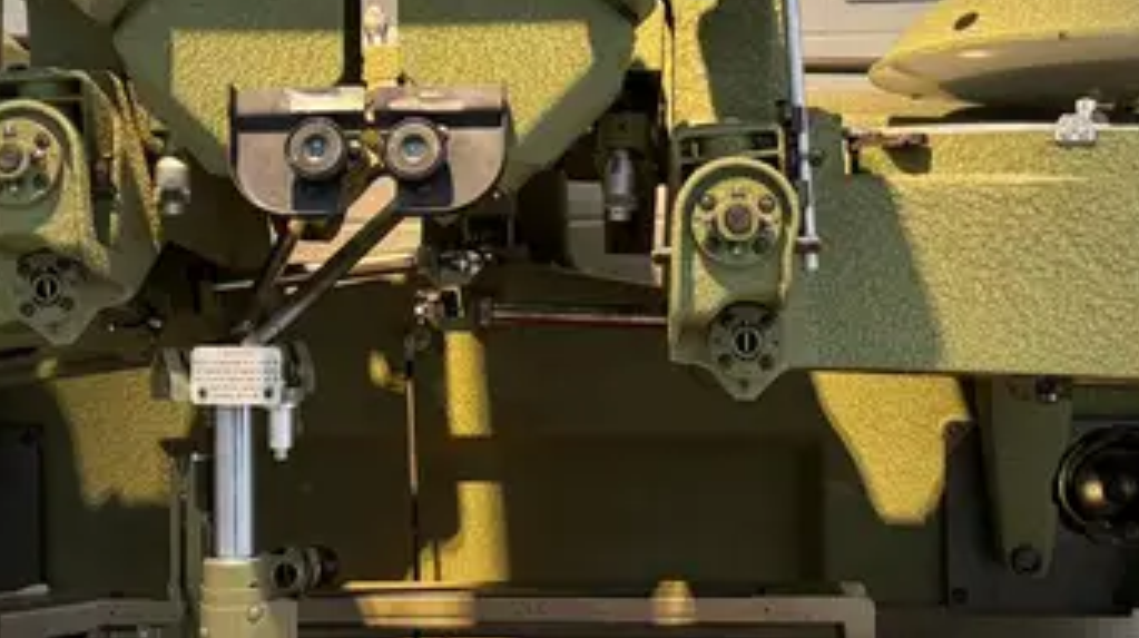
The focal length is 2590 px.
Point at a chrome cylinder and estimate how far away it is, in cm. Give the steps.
Location: (232, 486)
Edges: (228, 409), (232, 559)
Span in pixels = √((232 − 228)² + (559 − 409)²) = 150 px
Physical span ≈ 9.9 cm
Depth = focal length × physical span / span in pixels = 2590 × 9.9 / 150 = 170.9 cm
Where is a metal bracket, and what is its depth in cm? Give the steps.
Location: (616, 612)
Edges: (302, 606), (876, 632)
Span in pixels = √((876 − 302)² + (632 − 606)²) = 575 px
Physical span ≈ 46.7 cm
Depth = focal length × physical span / span in pixels = 2590 × 46.7 / 575 = 210.4 cm
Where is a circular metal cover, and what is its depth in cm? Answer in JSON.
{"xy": [1083, 31], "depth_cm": 193.8}
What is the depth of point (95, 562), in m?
2.34
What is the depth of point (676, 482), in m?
2.33
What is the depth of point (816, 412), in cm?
230.1
